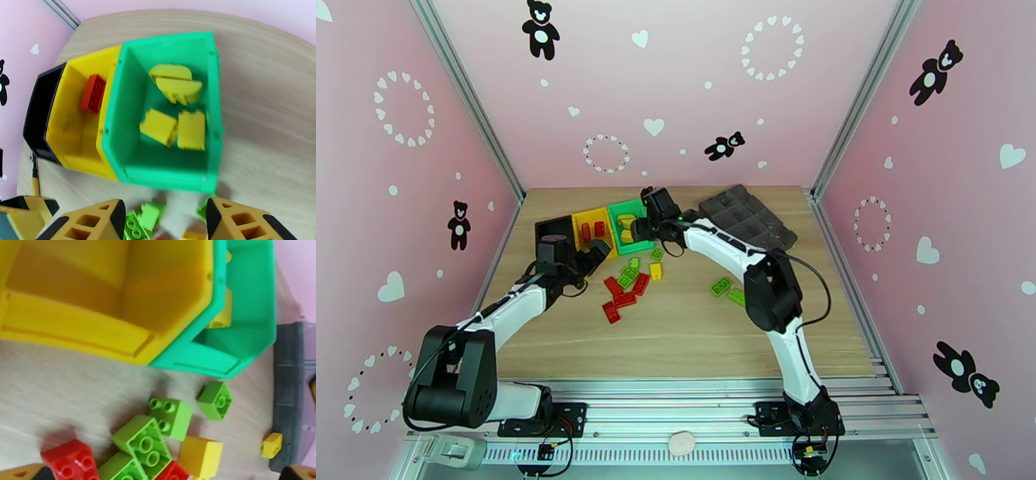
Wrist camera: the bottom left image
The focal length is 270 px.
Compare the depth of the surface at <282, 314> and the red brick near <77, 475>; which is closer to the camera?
The red brick near <77, 475>.
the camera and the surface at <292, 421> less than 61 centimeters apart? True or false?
True.
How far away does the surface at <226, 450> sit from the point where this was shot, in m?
0.332 meters.
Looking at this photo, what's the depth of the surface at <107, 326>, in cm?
14.5 centimeters.
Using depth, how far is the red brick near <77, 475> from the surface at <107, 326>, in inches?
3.9 inches.
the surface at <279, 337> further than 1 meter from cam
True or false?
False.
